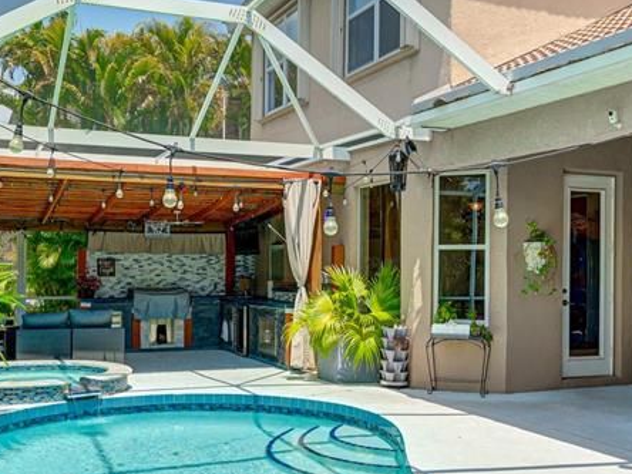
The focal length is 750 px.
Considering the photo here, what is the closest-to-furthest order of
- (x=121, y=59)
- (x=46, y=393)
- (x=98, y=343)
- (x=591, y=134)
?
(x=591, y=134) < (x=46, y=393) < (x=98, y=343) < (x=121, y=59)

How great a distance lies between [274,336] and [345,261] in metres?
1.77

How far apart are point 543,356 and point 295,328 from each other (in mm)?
3503

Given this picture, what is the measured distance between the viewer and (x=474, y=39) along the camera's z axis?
9.41 metres

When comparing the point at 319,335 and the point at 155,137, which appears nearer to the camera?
the point at 319,335

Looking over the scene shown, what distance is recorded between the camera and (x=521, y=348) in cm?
924

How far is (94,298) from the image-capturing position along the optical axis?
1603cm

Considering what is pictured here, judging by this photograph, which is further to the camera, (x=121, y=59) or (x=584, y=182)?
(x=121, y=59)

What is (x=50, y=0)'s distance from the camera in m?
8.56

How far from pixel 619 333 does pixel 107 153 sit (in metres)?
7.90

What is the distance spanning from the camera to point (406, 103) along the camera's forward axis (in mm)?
10313

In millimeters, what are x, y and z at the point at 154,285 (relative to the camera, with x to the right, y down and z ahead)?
(-3707, 1122, 17164)

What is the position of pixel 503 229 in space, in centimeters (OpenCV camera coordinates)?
(229, -8, 924)

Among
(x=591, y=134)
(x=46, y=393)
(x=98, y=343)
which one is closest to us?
(x=591, y=134)

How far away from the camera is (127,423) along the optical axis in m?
8.52

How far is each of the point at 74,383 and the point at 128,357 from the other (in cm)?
420

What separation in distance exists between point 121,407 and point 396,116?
5.31m

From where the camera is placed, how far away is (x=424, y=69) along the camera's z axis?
9911 millimetres

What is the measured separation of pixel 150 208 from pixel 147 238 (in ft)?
9.74

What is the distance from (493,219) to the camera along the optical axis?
9.26m

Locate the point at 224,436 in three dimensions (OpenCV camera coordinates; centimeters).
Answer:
(-99, 214, 795)

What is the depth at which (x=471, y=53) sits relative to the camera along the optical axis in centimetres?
740

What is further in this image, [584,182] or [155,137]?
[155,137]
